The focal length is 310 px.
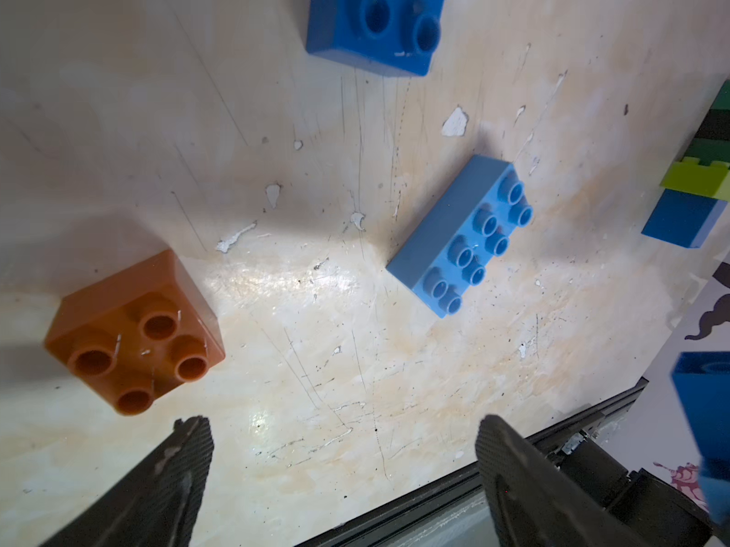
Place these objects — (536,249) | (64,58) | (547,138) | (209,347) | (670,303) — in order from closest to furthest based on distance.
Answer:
(64,58)
(209,347)
(547,138)
(536,249)
(670,303)

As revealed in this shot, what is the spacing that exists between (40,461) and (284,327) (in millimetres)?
89

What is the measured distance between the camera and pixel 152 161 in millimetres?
77

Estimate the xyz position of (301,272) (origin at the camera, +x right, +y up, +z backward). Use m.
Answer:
(-0.025, 0.001, -0.118)

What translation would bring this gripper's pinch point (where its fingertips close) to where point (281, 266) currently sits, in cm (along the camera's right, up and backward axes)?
(-2.4, 5.0, -1.6)

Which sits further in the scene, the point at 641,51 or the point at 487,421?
the point at 641,51

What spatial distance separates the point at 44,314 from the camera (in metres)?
0.079

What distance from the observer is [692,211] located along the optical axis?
26.6 centimetres

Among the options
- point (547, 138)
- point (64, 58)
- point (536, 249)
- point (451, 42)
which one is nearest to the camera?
point (64, 58)

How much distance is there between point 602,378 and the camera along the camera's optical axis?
0.458 m

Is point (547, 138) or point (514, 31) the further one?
point (547, 138)

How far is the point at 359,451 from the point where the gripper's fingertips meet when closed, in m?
0.119

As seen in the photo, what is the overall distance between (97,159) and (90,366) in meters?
0.049

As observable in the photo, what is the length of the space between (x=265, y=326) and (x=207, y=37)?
8.9 centimetres

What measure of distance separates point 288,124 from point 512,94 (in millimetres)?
104

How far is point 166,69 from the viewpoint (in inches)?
2.79

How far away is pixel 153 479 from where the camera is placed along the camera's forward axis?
6.7 cm

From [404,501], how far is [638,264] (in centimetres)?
31.1

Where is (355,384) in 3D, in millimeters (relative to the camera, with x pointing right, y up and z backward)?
(-6, -56, -167)

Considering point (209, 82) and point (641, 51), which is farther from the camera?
point (641, 51)

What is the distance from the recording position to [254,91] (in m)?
0.084

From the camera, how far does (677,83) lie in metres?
0.212

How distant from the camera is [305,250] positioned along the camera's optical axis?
0.378ft

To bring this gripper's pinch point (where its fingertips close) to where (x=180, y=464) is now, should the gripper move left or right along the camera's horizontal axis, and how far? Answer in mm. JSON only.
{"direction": "left", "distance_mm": 40}

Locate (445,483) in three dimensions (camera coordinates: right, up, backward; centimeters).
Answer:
(7.5, -18.8, -30.7)

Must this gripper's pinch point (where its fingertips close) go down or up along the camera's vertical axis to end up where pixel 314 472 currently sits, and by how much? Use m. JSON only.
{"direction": "down", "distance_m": 0.063}

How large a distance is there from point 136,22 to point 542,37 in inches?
5.92
